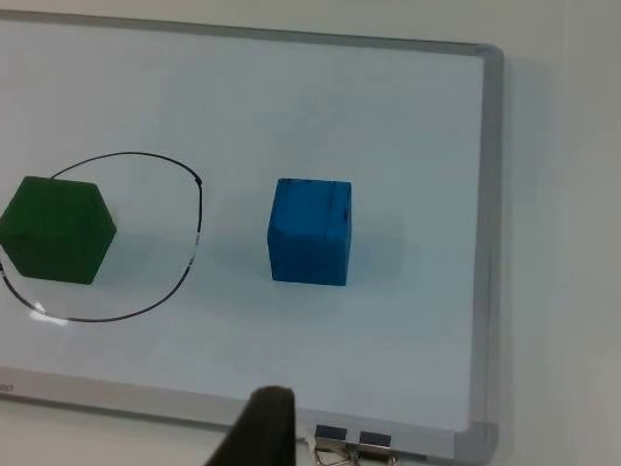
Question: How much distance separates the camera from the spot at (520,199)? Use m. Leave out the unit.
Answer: 0.517

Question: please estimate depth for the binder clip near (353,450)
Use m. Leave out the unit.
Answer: 0.392

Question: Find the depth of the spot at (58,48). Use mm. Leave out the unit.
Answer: 658

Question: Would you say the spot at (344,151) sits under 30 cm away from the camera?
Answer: No

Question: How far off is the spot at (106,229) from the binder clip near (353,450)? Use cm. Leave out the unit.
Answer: 22.3

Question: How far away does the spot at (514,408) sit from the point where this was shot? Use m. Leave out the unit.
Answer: 0.409

